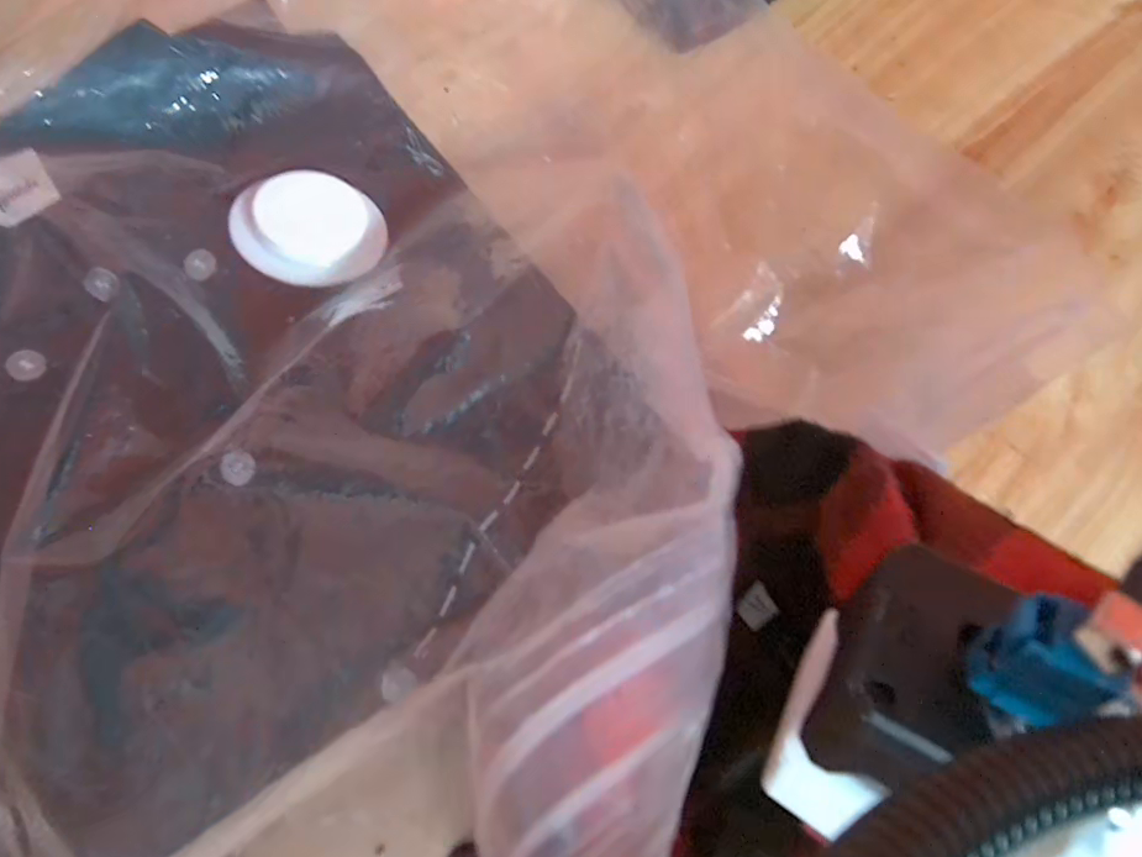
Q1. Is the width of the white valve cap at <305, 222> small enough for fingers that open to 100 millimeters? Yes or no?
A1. Yes

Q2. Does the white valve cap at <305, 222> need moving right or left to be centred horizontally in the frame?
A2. Right

